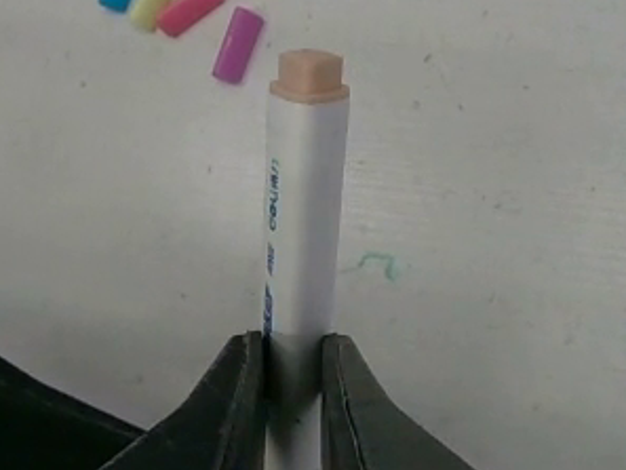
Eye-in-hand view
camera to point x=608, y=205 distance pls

289 millimetres from the camera.

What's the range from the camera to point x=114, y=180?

I'd estimate 367 millimetres.

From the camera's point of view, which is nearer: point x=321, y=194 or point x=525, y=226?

point x=321, y=194

